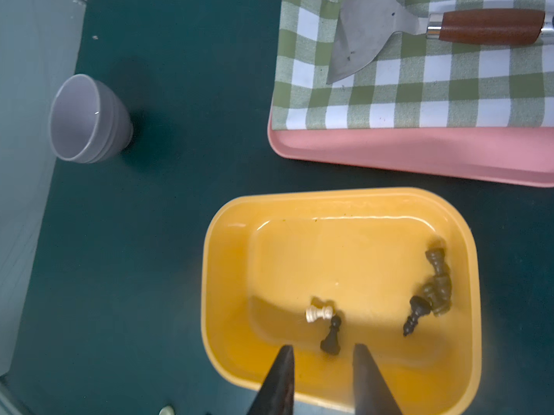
- the storage box at (216, 292) → the pink tray at (433, 156) length: 25.5 cm
- object length the storage box: 24.4 cm
